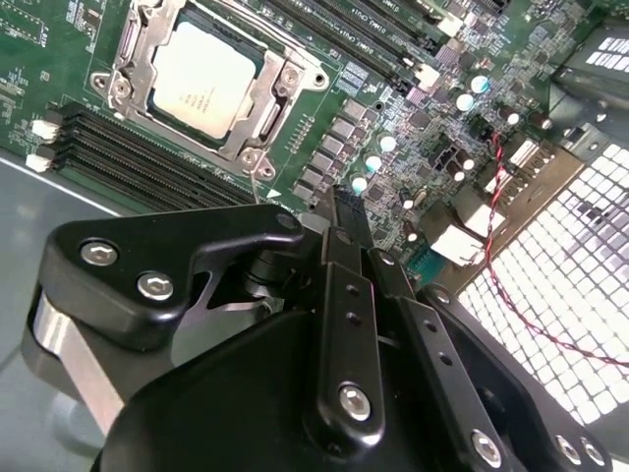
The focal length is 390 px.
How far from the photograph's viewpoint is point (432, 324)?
0.312ft

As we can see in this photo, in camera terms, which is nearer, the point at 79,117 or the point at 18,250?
the point at 18,250

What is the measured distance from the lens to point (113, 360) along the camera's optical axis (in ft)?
0.223

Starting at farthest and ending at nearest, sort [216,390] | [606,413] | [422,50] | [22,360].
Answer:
[422,50]
[22,360]
[606,413]
[216,390]

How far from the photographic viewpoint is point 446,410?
0.071 m

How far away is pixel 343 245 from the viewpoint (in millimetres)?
121

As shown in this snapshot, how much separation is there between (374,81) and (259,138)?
6.4 centimetres

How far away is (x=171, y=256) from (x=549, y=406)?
0.092m

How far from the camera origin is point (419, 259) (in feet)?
0.773

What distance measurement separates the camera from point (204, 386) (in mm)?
63

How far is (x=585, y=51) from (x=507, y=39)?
3.4cm

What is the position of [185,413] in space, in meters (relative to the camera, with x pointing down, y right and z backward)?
(0.027, -0.019, -0.058)

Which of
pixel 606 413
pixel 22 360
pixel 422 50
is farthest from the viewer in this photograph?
pixel 422 50

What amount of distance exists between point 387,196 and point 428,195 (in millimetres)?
23

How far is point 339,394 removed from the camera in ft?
0.214

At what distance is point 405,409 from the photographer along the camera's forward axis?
77 mm

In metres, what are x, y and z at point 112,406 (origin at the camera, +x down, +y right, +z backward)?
(0.029, -0.034, -0.064)

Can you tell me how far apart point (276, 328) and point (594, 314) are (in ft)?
0.394

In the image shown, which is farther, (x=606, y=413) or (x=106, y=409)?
(x=606, y=413)

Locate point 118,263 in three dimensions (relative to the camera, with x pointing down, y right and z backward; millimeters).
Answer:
(6, -37, -74)

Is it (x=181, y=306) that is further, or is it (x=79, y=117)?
(x=79, y=117)

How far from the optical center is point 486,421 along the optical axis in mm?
72

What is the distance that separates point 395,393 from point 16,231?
19.1 centimetres
